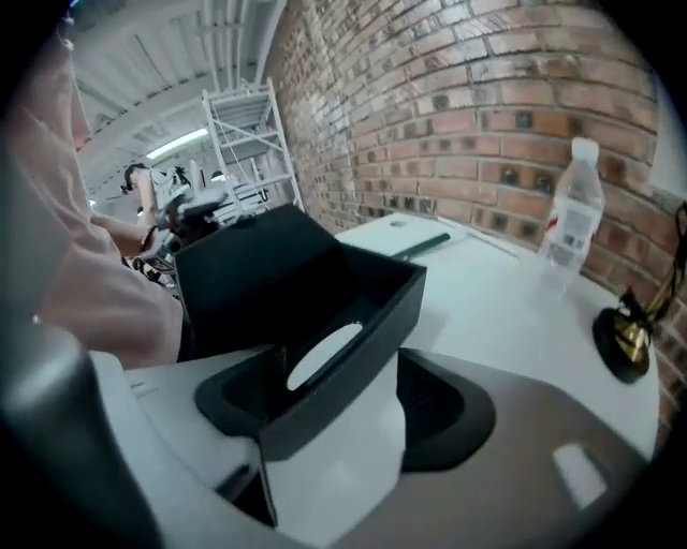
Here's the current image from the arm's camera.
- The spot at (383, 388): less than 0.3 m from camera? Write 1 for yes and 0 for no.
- 1
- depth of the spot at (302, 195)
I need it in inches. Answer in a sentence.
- The estimated depth of the spot at (302, 195) from the camera is 58.3 in.
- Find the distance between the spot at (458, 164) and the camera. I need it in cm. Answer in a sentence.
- The camera is separated from the spot at (458, 164) by 31.9 cm.
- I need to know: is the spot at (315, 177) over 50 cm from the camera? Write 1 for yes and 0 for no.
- 1
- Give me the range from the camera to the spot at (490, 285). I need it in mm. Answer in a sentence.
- From where the picture was taken, the spot at (490, 285) is about 211 mm away.
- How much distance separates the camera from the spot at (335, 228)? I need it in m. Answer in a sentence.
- Measured from the camera, the spot at (335, 228) is 1.155 m away.
